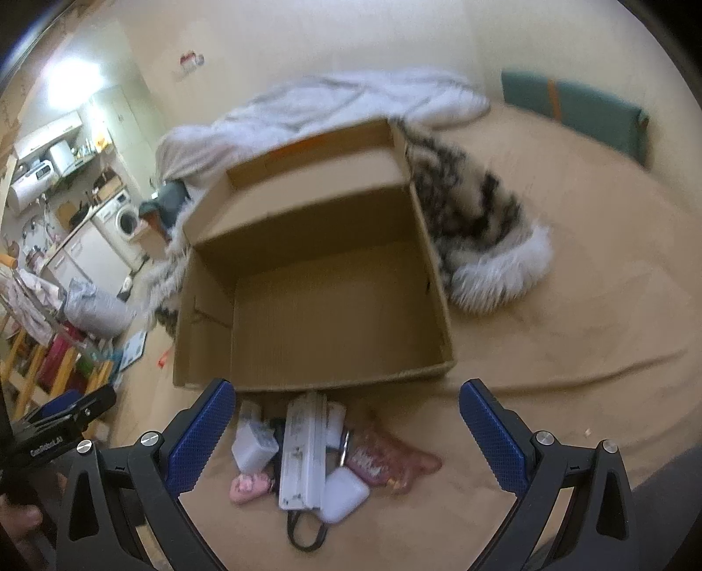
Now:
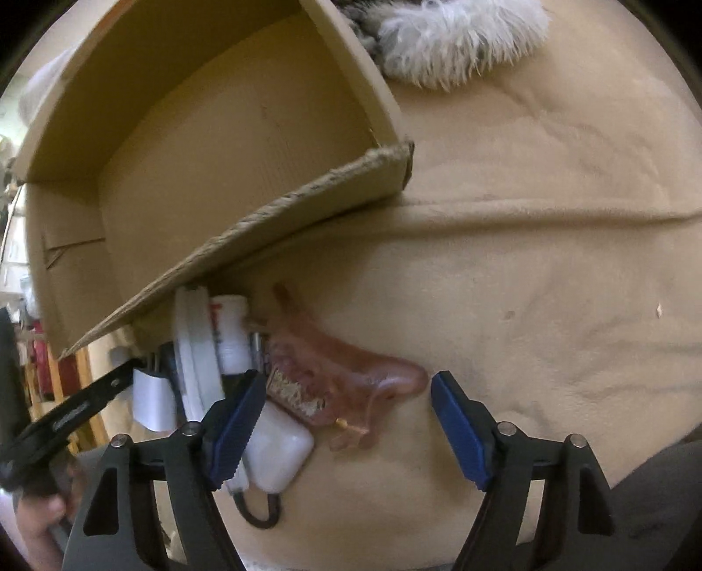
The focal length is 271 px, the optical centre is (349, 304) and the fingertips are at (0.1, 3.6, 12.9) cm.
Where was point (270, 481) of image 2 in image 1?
[332, 512]
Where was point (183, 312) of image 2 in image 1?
[312, 406]
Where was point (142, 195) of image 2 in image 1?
[281, 320]
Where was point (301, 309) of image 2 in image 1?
[381, 421]
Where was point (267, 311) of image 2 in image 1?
[359, 418]
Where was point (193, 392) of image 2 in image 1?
[311, 453]
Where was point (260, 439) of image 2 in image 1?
[337, 485]
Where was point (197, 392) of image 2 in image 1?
[312, 453]
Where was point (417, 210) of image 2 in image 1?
[452, 383]
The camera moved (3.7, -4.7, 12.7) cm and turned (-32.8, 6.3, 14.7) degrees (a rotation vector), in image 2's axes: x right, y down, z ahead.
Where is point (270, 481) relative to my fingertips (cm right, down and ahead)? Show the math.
Same point in image 1: (332, 512)
Lens distortion: too large to triangulate
Estimated depth ≈ 12.6 cm
Right of the camera ≈ -4.5 cm
Down from the camera ≈ 10.1 cm
Offset = (right, down, depth) − fingertips = (-4.5, 10.1, 12.6) − (0.1, 3.6, 12.9) = (-4.6, 6.5, -0.3) cm
Would closing now pinch that exact spot? no
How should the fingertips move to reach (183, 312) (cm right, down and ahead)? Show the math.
Same point in image 1: (312, 406)
Lens distortion: too large to triangulate
Estimated depth ≈ 13.0 cm
Right of the camera ≈ -9.2 cm
Down from the camera ≈ 0.4 cm
Offset = (right, down, depth) − fingertips = (-9.2, 0.4, 13.0) − (0.1, 3.6, 12.9) = (-9.3, -3.2, 0.1) cm
Would closing now pinch that exact spot? no
